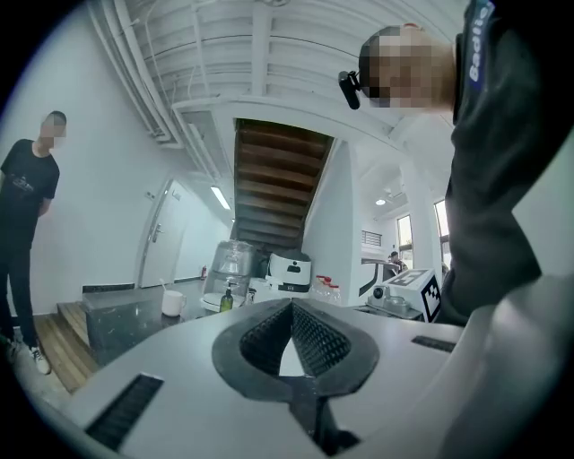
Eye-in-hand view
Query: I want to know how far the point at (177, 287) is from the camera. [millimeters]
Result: I'd estimate 2335 millimeters.
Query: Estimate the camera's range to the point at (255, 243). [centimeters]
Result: About 272.0 centimeters.
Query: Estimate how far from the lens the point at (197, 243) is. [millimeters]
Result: 3269 millimeters, roughly.
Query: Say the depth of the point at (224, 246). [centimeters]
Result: The depth is 162.5 centimeters.
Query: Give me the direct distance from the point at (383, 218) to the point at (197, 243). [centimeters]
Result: 860.7 centimeters
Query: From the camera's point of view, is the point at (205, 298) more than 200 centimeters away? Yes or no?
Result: no
